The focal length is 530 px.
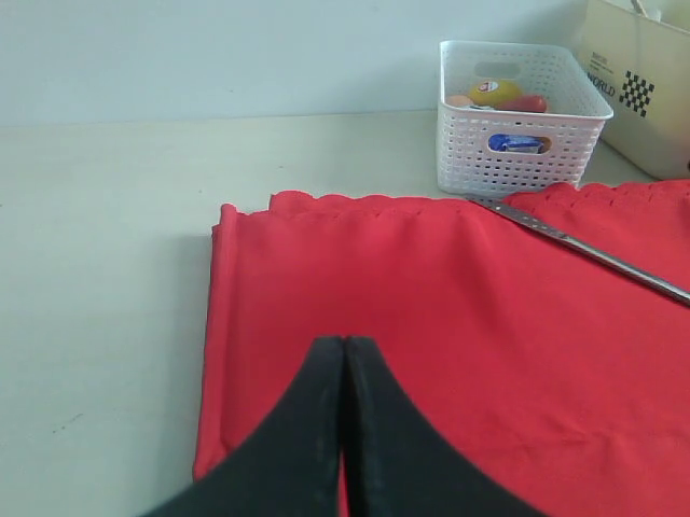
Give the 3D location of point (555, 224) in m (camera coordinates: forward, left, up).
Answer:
(0.450, -0.179, 0.009)

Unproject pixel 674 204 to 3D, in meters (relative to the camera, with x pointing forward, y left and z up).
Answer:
(0.469, -0.290, 0.027)

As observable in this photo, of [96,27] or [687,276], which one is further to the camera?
[96,27]

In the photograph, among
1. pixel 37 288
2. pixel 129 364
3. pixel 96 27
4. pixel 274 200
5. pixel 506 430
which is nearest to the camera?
pixel 506 430

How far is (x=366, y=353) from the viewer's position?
10.5 centimetres

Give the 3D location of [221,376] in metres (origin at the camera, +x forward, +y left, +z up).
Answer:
(0.312, 0.071, -0.083)

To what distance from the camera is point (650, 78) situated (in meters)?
0.493

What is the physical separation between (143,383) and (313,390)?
0.885ft

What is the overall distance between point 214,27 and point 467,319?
1.401 ft

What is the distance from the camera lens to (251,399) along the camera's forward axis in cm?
30.4

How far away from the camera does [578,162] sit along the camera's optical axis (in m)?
0.474

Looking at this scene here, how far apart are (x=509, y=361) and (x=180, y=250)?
266mm

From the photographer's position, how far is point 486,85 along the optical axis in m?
0.608

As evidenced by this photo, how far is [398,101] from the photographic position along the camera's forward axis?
26.43 inches

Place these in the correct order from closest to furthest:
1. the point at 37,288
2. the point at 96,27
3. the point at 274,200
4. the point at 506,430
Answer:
the point at 506,430, the point at 37,288, the point at 274,200, the point at 96,27

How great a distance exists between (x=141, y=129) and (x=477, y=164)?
38.6 cm

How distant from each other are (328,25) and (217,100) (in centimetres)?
15.8

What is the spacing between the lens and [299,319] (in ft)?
1.168

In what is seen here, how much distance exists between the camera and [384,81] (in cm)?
65.1

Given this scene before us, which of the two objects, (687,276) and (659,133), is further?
(659,133)

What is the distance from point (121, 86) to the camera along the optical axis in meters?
0.611

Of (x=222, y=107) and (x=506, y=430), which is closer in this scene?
(x=506, y=430)

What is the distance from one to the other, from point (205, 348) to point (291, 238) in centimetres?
12.3
